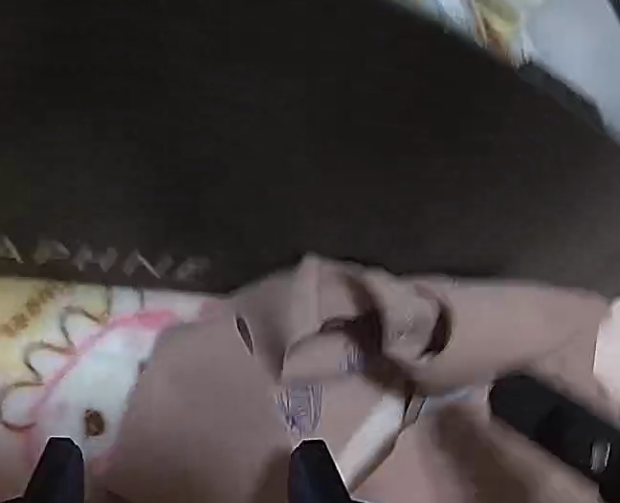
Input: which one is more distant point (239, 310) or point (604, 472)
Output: point (239, 310)
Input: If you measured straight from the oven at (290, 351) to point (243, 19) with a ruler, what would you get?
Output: not in the image
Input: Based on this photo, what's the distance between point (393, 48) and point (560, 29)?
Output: 10.1 inches
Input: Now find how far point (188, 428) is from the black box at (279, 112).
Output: 3.3 inches
